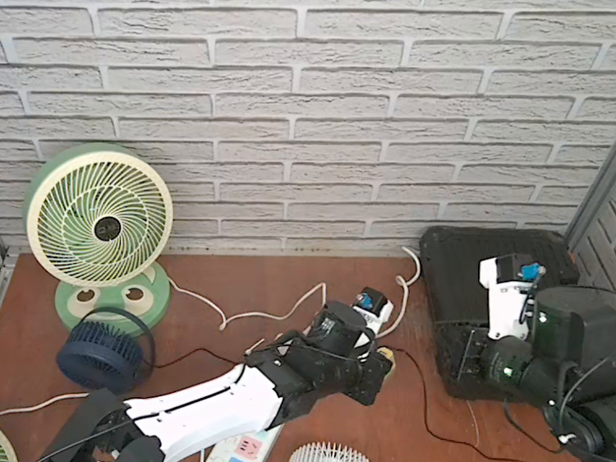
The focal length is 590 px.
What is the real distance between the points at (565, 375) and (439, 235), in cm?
66.8
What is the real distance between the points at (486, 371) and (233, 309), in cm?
57.0
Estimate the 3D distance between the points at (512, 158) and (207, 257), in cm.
61.3
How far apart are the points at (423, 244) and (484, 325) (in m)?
0.555
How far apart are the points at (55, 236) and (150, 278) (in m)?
0.270
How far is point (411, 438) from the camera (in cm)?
97.4
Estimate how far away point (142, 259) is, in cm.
101.4
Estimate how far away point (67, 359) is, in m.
0.961
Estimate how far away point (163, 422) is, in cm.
53.5
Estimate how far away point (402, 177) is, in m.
1.126
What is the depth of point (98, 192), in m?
0.903
